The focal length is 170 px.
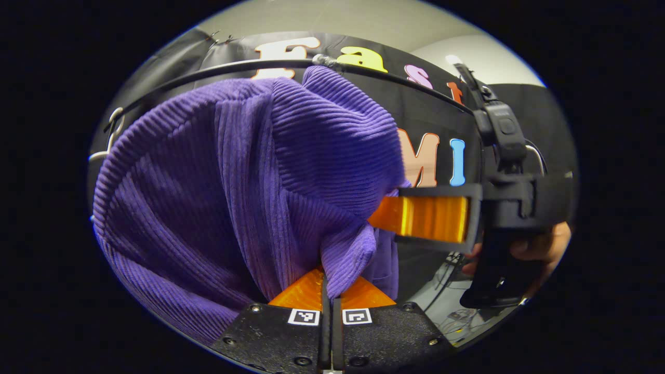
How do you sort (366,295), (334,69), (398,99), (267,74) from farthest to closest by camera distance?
(398,99) → (267,74) → (334,69) → (366,295)

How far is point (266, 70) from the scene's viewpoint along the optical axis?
41.5cm

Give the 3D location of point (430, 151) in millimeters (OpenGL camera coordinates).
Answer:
(397, 171, -567)

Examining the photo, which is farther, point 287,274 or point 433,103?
point 433,103

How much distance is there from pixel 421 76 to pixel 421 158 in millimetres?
548

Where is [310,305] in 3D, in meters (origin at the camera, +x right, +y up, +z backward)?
(-0.012, -0.076, -0.072)

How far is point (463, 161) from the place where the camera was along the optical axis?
0.623 metres

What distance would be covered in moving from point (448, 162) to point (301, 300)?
0.786 metres

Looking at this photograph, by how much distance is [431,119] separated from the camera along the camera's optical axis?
0.581 m

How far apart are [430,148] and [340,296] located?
26.53 inches

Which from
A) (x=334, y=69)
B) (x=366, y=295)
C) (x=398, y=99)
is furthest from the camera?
(x=398, y=99)

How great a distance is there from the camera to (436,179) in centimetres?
60.0

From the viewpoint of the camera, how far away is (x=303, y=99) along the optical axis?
0.077m

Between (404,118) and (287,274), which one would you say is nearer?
(287,274)

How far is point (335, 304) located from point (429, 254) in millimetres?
783

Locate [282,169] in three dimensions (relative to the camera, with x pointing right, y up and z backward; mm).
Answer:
(-29, 13, -95)

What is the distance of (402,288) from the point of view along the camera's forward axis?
2.149 ft

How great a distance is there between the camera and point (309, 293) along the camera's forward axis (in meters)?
0.085

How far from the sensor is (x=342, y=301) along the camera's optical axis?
78mm

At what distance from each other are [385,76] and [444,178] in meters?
0.626

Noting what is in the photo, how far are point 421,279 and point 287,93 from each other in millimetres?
998

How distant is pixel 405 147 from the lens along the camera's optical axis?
53.1 cm
